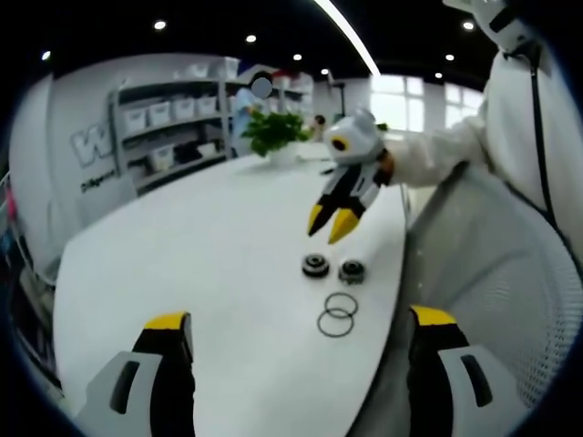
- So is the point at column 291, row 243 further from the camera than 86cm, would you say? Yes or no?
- no
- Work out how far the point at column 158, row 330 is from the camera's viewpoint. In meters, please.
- I'd estimate 0.066m.
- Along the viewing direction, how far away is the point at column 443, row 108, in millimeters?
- It's 3082mm away.
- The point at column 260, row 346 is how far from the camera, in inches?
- The camera is 7.5in from the point at column 260, row 346.
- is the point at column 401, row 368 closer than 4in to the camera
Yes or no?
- no
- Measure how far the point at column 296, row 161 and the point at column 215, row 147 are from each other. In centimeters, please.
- 202.2cm or so.
